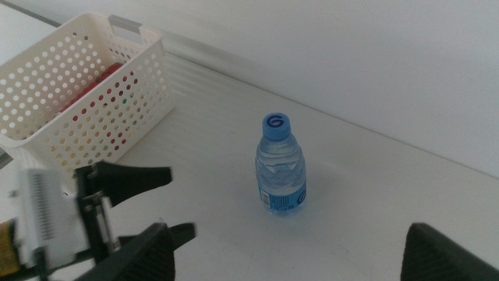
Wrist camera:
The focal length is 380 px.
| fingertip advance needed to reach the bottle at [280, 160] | 31 centimetres. |
